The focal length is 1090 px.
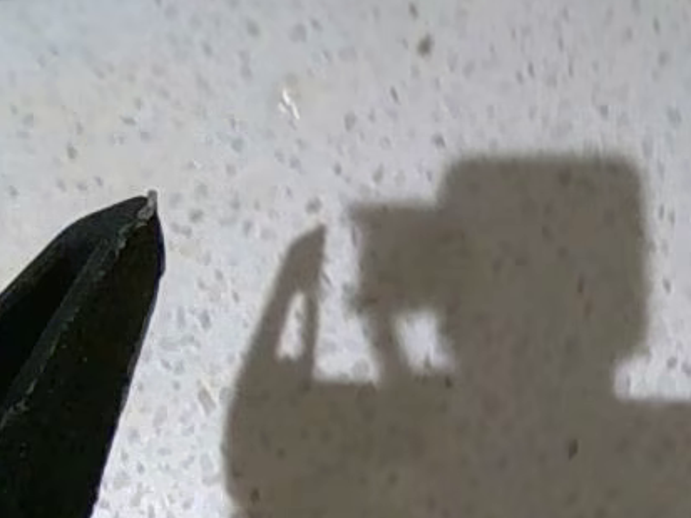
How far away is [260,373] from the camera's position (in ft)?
0.870

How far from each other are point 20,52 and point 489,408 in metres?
0.159

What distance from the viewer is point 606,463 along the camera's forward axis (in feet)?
0.791

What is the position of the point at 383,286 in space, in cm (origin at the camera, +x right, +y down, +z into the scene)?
(1.0, 0.7, 26.4)

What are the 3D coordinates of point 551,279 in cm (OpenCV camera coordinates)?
(4.9, 0.5, 25.5)

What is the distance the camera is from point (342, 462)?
0.836ft

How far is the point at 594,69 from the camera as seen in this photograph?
10.55 inches

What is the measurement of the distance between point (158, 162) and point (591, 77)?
0.112 meters

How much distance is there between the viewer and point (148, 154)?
0.288 metres

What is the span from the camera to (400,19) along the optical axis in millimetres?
284

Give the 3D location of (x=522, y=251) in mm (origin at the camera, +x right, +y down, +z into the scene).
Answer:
(43, -2, 259)

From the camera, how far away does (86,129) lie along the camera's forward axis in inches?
11.58

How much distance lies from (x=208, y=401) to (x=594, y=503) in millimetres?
95

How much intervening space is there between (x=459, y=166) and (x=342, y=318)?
0.155 ft

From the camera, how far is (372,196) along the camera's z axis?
271mm

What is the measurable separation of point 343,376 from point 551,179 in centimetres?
6.9

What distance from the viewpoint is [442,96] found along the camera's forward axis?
0.902 feet

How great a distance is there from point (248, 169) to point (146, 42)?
48 millimetres
